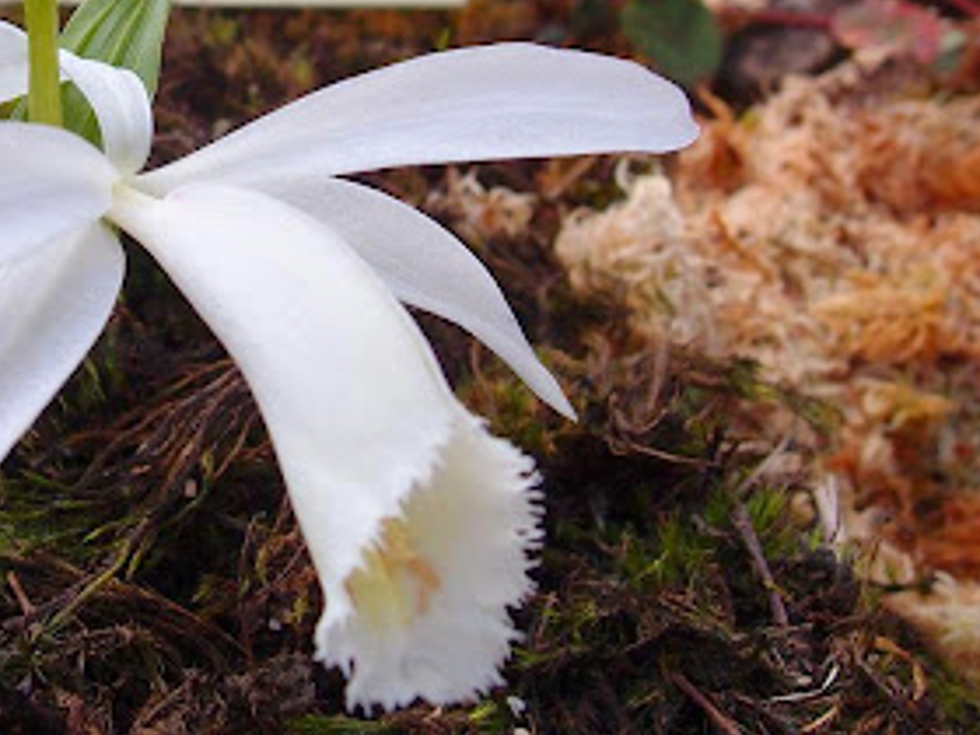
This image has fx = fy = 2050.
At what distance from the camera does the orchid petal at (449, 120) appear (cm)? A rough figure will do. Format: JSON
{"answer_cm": 19}

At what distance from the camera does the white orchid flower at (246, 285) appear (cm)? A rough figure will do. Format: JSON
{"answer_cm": 18}

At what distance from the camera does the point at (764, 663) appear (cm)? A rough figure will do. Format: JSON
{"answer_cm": 21}

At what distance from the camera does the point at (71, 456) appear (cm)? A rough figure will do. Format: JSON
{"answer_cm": 22}

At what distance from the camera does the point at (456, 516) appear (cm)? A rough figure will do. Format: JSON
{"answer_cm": 18}

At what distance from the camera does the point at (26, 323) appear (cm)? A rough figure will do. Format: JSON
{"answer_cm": 18}

